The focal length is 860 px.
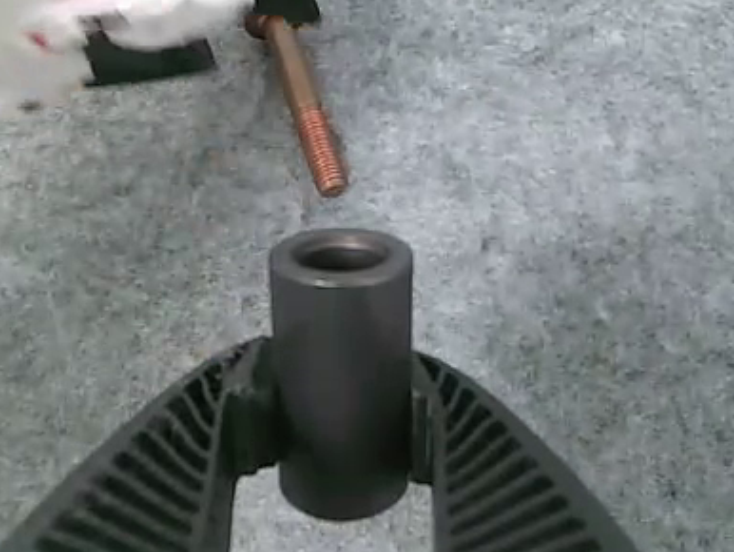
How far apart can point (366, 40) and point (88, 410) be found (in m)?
0.144

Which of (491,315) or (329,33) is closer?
(491,315)

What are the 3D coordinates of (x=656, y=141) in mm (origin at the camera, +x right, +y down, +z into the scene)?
(87, -40, 254)

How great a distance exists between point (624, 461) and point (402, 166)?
0.349 feet

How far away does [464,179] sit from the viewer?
0.258 meters

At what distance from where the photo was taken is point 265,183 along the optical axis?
0.267 metres

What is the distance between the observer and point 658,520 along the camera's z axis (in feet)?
0.706

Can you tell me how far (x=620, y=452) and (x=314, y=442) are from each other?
12.5cm

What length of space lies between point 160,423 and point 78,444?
14.4 cm

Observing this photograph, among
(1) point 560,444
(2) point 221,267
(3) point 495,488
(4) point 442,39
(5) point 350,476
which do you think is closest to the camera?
(3) point 495,488

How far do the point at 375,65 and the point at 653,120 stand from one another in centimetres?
9.0

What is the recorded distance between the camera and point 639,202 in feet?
0.813

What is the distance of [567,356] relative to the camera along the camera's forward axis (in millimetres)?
233

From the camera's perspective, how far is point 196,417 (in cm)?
11.4

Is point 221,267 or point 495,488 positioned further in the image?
point 221,267

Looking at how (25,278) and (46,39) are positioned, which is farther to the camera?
(25,278)

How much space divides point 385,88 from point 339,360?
0.569 feet

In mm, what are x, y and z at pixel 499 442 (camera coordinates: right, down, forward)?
(17, 21, 108)

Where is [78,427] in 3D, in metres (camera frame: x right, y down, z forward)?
(-0.080, 0.042, 0.243)

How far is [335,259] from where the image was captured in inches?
5.04

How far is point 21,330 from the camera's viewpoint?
0.257 m

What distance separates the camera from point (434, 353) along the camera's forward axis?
9.38 inches

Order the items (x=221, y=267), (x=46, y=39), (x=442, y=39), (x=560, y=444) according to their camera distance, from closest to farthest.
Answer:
(x=46, y=39)
(x=560, y=444)
(x=221, y=267)
(x=442, y=39)
